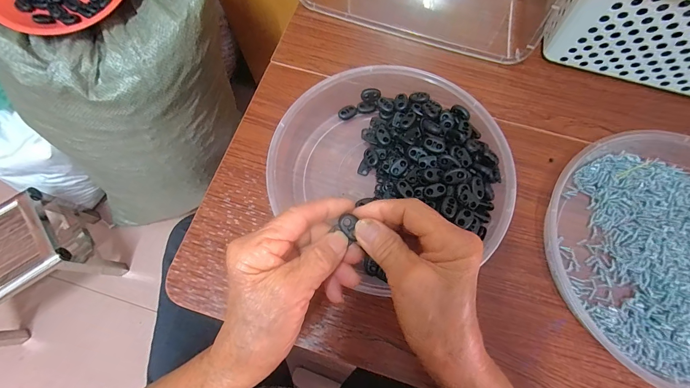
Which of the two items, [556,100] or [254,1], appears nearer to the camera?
[556,100]

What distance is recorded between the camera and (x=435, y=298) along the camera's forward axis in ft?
0.592

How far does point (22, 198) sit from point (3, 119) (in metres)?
0.174

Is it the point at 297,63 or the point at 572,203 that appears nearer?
the point at 572,203

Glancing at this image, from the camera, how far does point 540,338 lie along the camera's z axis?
28.0 centimetres

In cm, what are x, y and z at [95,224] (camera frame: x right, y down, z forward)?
(-67.7, 8.2, 83.9)

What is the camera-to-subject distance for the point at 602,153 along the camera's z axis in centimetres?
32.7

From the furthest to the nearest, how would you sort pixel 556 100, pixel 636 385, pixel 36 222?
pixel 36 222
pixel 556 100
pixel 636 385

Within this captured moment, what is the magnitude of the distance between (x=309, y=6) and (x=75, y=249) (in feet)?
2.637

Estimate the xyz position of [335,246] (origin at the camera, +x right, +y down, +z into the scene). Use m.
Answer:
(-0.007, 0.037, 0.217)

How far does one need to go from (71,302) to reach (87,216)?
21.7cm

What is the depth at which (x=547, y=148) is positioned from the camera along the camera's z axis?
341 mm

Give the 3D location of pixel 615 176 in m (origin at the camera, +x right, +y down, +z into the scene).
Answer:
(0.278, -0.018, 0.317)

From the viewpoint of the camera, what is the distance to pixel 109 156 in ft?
1.706

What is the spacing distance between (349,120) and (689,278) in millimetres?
361

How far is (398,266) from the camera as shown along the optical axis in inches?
7.65

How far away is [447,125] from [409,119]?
1.50 inches

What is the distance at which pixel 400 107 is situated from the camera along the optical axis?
0.331 m

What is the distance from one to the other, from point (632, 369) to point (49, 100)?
716mm

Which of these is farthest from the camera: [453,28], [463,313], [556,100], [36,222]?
[36,222]

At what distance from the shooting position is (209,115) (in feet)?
1.892

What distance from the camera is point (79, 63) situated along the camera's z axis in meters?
0.414

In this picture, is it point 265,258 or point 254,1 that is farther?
point 254,1
